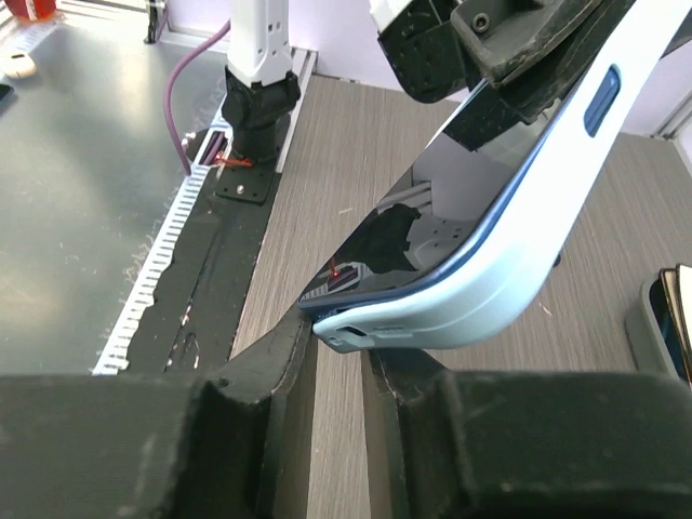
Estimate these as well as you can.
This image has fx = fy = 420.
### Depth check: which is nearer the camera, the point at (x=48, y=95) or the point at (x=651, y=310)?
the point at (x=651, y=310)

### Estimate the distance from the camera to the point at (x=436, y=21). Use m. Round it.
approximately 0.27 meters

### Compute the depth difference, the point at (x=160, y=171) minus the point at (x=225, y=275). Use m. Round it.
approximately 0.08 meters

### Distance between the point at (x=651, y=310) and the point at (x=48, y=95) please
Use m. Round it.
approximately 0.89 meters

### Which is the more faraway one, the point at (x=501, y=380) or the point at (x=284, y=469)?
the point at (x=284, y=469)

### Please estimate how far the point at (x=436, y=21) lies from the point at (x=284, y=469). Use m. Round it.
approximately 0.28 meters

